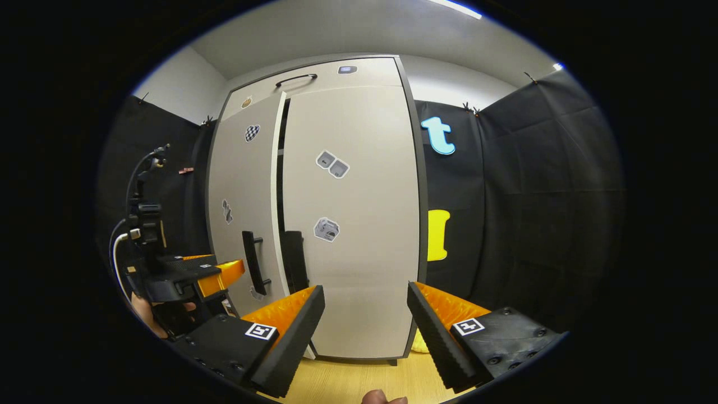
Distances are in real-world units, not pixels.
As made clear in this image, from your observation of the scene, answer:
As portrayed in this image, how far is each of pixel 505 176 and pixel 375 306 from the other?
98.6 cm

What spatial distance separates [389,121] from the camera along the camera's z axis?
12.07 inches

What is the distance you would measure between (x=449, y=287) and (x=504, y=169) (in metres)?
0.85

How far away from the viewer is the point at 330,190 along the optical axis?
0.32 meters

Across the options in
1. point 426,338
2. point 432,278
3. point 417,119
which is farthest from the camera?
point 432,278

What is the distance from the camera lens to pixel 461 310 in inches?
3.21

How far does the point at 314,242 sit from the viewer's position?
0.32 m

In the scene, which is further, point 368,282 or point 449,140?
point 449,140

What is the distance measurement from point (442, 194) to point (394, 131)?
718 mm

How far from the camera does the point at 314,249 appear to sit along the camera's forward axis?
1.059 feet

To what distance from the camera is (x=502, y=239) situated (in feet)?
2.50

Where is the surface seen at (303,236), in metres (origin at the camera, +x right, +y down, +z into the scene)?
(-0.108, 0.063, 0.325)

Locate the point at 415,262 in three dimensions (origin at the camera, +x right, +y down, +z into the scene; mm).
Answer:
(100, 117, 308)

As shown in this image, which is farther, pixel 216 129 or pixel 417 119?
pixel 216 129

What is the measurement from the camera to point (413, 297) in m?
0.12

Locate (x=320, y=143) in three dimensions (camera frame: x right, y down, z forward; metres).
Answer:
(-0.077, -0.136, 0.318)

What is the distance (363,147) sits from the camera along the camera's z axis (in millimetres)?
312

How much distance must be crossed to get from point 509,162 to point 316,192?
1.01 m

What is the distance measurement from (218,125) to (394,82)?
0.48 m

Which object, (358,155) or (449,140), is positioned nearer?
(358,155)

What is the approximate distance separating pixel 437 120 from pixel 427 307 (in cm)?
115.1

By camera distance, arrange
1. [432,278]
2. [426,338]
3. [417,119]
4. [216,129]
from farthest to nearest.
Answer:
[432,278]
[216,129]
[417,119]
[426,338]

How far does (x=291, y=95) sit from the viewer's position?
0.32 m
